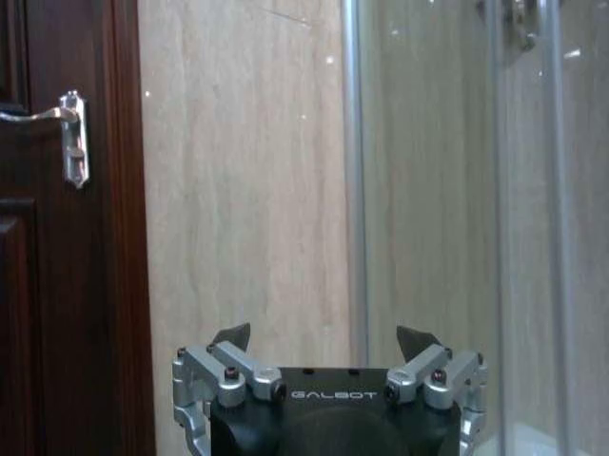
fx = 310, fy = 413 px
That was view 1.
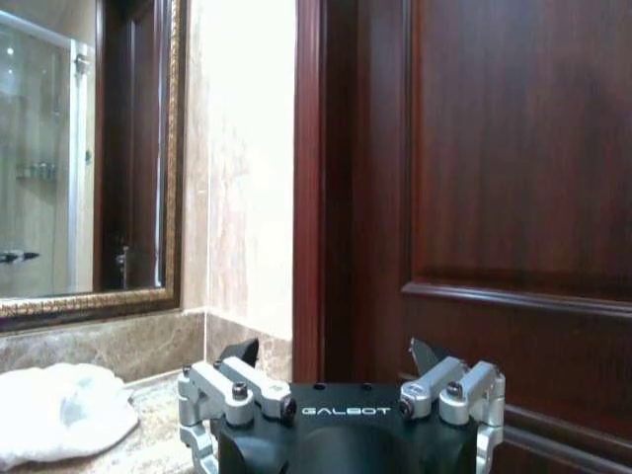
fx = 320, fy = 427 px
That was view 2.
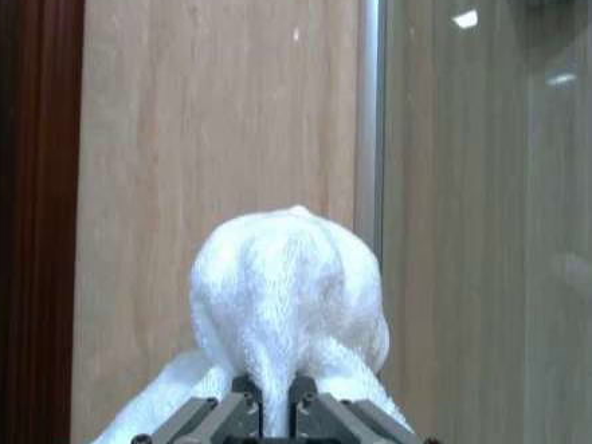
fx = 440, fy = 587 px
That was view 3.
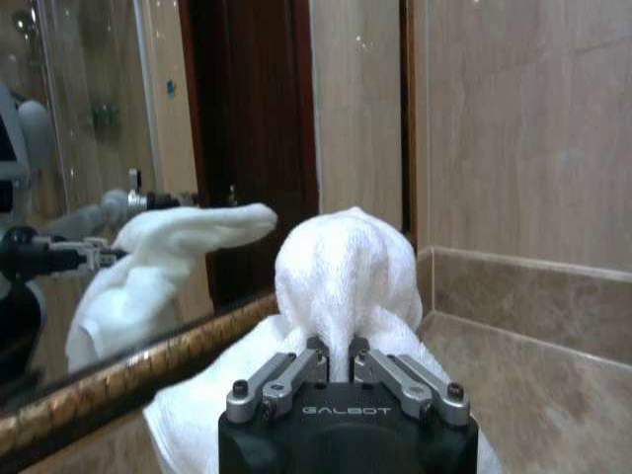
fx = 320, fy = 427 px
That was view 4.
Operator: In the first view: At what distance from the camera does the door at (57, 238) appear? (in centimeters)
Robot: 62.9 centimeters.
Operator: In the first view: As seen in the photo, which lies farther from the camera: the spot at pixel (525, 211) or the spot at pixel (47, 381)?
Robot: The spot at pixel (47, 381).
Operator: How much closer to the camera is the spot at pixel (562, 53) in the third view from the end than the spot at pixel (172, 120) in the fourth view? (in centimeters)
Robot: 109.0 centimeters.
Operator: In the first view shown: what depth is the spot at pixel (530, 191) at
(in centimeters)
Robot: 51.1 centimeters.
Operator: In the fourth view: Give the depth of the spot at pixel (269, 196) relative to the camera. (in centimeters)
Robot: 130.6 centimeters.
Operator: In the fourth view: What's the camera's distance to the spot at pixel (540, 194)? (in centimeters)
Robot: 60.9 centimeters.
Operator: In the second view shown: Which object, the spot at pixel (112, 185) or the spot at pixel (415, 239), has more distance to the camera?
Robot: The spot at pixel (112, 185).
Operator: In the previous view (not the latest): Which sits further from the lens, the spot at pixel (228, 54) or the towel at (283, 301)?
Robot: The spot at pixel (228, 54).
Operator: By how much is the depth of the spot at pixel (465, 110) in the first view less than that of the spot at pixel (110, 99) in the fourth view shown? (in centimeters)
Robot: 148.3 centimeters.
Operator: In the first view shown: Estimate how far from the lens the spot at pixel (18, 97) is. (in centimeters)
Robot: 60.9 centimeters.
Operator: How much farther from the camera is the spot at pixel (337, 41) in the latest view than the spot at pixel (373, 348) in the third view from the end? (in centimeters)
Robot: 20.3 centimeters.
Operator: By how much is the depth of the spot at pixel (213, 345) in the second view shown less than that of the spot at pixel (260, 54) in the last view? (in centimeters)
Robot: 34.9 centimeters.
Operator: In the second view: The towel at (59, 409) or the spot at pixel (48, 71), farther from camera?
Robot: The spot at pixel (48, 71).
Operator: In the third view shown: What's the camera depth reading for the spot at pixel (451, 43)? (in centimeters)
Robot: 74.5 centimeters.
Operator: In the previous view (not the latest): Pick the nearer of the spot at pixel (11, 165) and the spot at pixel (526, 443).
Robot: The spot at pixel (11, 165).
